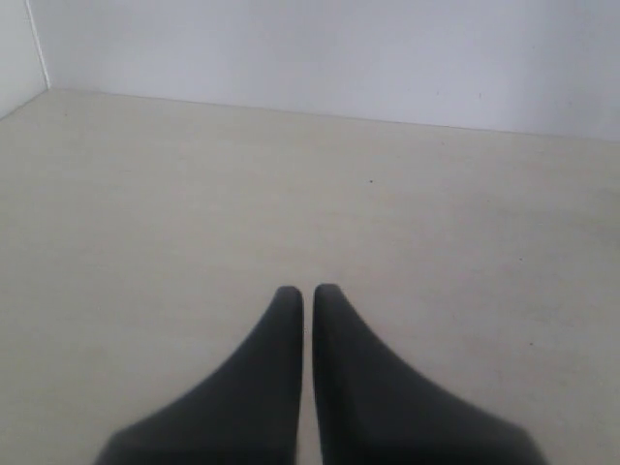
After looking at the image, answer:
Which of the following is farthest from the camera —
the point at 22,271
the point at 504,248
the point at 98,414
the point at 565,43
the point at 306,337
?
the point at 565,43

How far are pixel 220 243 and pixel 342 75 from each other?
0.314 meters

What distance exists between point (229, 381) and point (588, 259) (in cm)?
46.0

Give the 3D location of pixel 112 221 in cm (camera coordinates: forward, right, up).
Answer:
(43.4, -17.7, -0.9)

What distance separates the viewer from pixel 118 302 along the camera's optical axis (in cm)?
35.5

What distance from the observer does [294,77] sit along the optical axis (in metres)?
0.633

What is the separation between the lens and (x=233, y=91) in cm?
65.5

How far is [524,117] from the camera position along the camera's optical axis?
0.628 m

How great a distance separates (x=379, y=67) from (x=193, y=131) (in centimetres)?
24.9

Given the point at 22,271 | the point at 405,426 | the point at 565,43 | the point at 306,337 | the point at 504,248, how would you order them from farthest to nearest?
the point at 565,43 → the point at 504,248 → the point at 22,271 → the point at 306,337 → the point at 405,426

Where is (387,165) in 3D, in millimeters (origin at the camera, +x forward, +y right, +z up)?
(560, 94, 54)

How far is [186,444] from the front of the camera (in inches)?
2.03

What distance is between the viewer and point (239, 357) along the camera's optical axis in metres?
0.081

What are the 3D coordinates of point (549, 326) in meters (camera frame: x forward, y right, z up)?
(0.369, 0.185, -0.089)

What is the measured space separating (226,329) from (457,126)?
447 mm

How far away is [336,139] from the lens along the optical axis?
60.3cm

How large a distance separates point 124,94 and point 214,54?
14.8 cm

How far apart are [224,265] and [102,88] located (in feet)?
1.369

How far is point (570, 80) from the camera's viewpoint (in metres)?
0.593

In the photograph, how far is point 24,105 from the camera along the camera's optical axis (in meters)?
0.620

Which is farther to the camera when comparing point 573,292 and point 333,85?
point 333,85

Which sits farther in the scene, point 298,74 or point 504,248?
point 298,74

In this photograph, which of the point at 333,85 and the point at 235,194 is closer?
the point at 235,194
